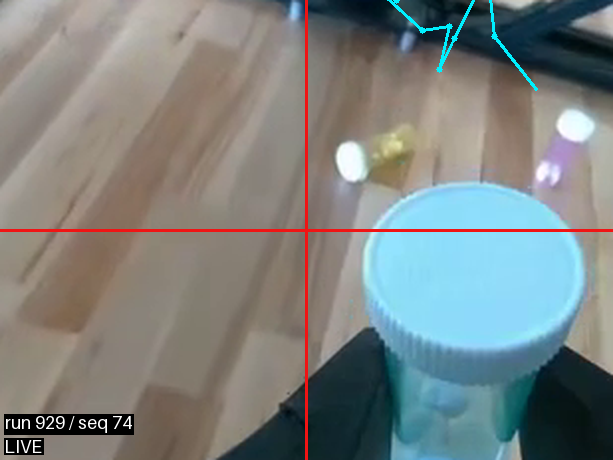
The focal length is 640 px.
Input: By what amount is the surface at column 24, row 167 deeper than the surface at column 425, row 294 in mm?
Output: 379 millimetres
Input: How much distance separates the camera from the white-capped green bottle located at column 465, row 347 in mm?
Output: 70 millimetres
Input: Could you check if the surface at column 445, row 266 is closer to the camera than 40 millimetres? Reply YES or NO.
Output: NO
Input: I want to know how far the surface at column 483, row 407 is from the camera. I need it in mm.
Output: 79 millimetres
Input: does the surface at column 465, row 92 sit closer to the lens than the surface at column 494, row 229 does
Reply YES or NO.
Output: NO
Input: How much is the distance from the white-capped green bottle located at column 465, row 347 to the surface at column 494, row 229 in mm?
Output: 17 millimetres
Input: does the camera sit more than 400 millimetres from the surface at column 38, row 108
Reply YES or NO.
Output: YES
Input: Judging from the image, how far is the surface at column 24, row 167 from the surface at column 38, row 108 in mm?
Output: 59 millimetres
